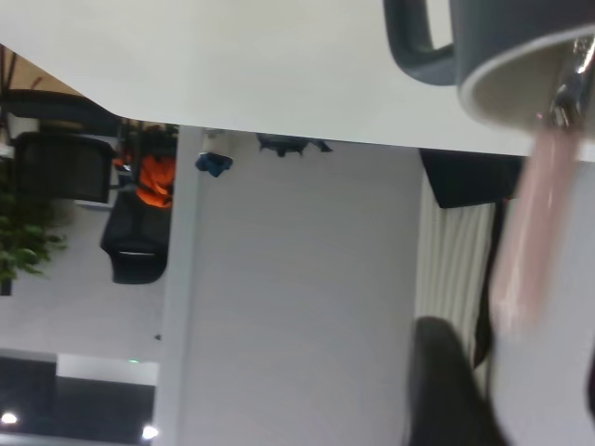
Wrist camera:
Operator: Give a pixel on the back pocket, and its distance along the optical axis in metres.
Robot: Can't see any back pocket
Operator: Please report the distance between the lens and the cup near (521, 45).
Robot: 0.08 m
